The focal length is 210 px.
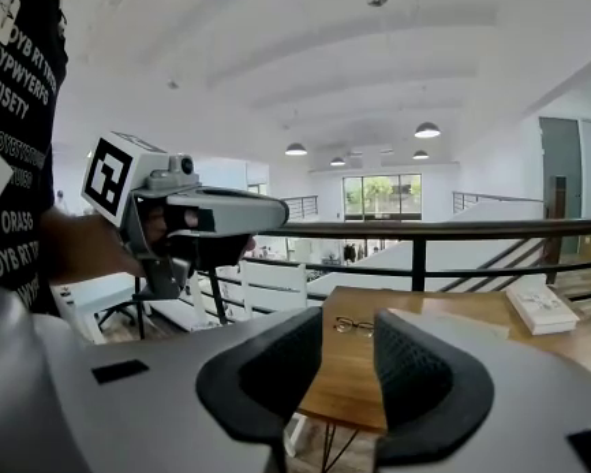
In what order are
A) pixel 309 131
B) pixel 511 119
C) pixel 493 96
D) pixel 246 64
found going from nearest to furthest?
pixel 511 119, pixel 493 96, pixel 246 64, pixel 309 131

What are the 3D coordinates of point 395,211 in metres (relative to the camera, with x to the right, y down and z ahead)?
(3.684, -0.899, 6.973)

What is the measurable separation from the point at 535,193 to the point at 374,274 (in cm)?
352.5

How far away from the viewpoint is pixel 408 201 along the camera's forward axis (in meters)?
6.661

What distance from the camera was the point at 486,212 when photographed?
5.431 ft

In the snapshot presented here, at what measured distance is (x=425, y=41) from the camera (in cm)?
205.2

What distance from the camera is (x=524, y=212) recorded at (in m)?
1.416

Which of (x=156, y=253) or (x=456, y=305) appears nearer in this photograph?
(x=156, y=253)

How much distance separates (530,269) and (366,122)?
248.82 inches

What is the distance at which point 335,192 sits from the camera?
782.1cm

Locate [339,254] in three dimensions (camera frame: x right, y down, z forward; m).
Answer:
(1.747, 0.773, 8.235)

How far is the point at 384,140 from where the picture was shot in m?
6.144

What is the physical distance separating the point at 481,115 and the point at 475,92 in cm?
56.4

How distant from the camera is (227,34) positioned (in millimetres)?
2426

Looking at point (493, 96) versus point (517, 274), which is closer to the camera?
point (517, 274)

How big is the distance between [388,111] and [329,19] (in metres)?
3.436

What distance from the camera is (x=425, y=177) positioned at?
615.4 cm

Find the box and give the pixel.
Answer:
(539, 304)
